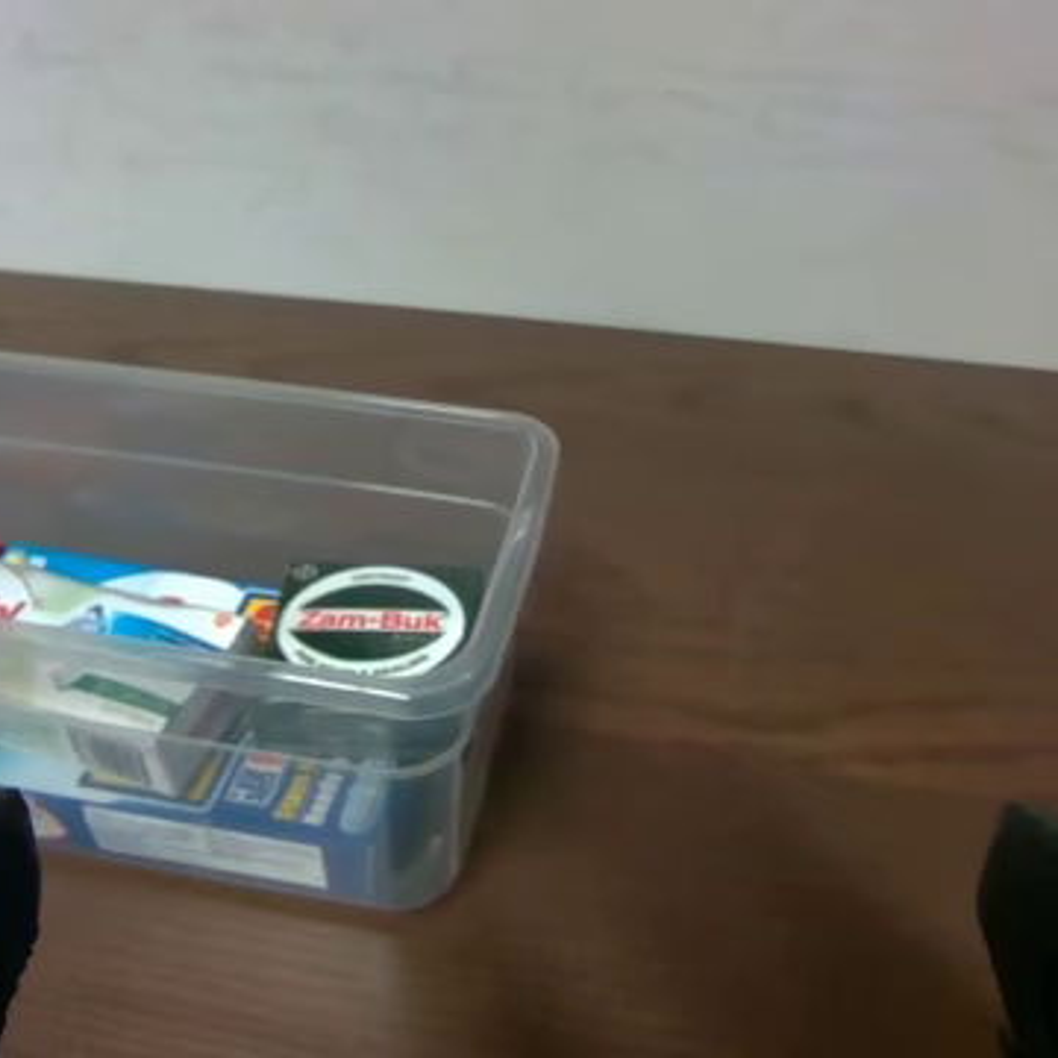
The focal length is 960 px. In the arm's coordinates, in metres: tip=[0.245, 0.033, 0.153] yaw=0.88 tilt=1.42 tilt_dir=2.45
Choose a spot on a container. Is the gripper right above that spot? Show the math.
Container: at (371, 794)
Going straight down, the gripper lands: below the image
Gap right in the image ≈ -0.037 m
Gap up in the image ≈ 0.104 m
Image right, in the arm's axes = (cos(yaw), sin(yaw)) = (cos(0.88), sin(0.88)) = (0.637, 0.771)
Image up, in the arm's axes = (-sin(yaw), cos(yaw)) = (-0.771, 0.637)
Move = gap right · image right + gap up · image up = -0.037 · (0.637, 0.771) + 0.104 · (-0.771, 0.637) = (-0.104, 0.038) m
Goal = tip + move = (0.245, 0.033) + (-0.104, 0.038) = (0.141, 0.071) m
Distance to move = √((-0.104)² + 0.038²) = 0.111 m
Lined up (within 0.02 m)? 0.111 ≥ 0.02, so no
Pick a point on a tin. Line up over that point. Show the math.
Tin: at (371, 624)
Going straight down, the gripper lands: below the image
Gap right in the image ≈ -0.043 m
Gap up in the image ≈ 0.164 m
Image right, in the arm's axes = (cos(yaw), sin(yaw)) = (cos(0.88), sin(0.88)) = (0.637, 0.771)
Image up, in the arm's axes = (-sin(yaw), cos(yaw)) = (-0.771, 0.637)
Move = gap right · image right + gap up · image up = -0.043 · (0.637, 0.771) + 0.164 · (-0.771, 0.637) = (-0.154, 0.071) m
Goal = tip + move = (0.245, 0.033) + (-0.154, 0.071) = (0.091, 0.104) m
Distance to move = √((-0.154)² + 0.071²) = 0.170 m
Lined up already (within 0.02 m)? 0.170 ≥ 0.02, so no
